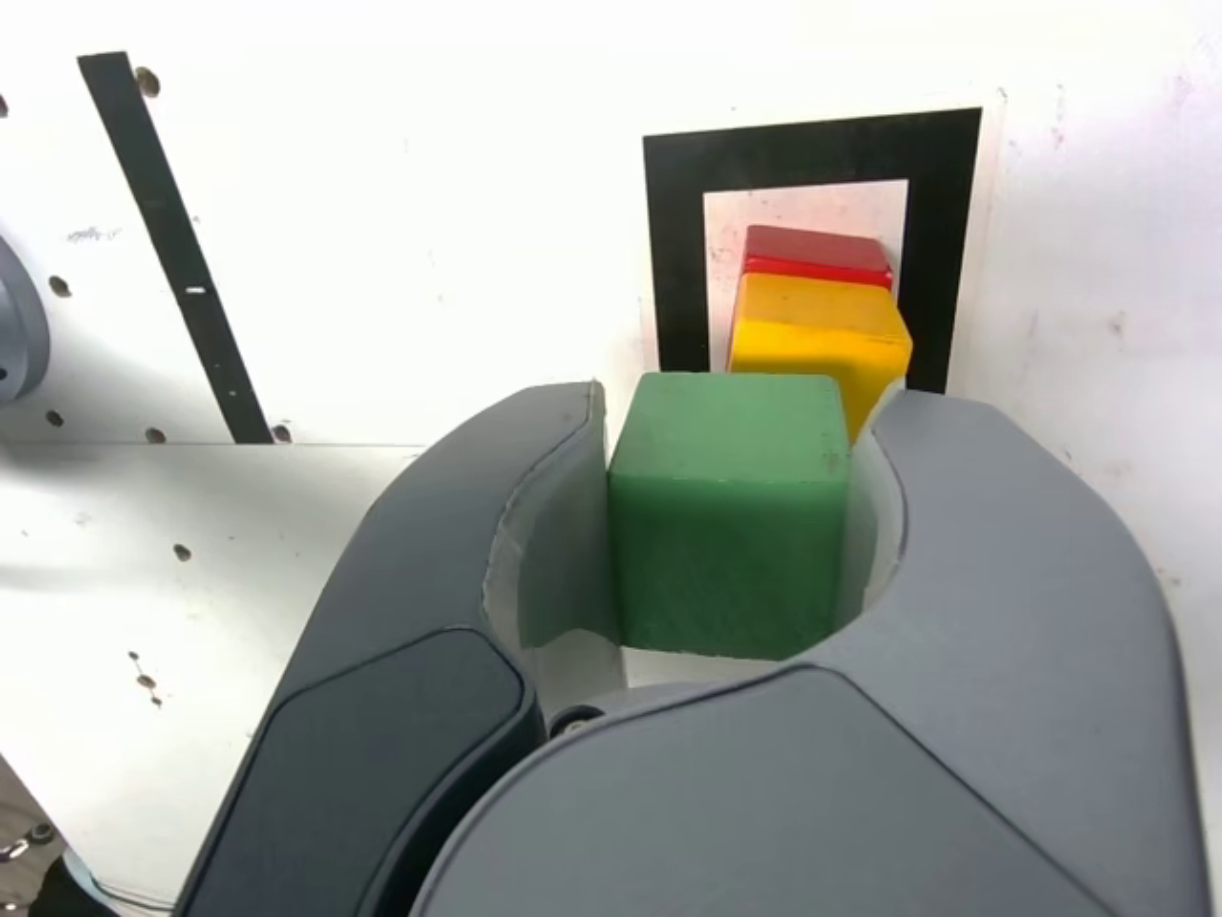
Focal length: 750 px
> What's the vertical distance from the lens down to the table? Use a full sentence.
The lens's height over the table is 24.6 cm.
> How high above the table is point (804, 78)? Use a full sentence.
Point (804, 78) is 0.0 cm above the table.
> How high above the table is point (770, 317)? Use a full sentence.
Measured up from the table, point (770, 317) is at 7.7 cm.
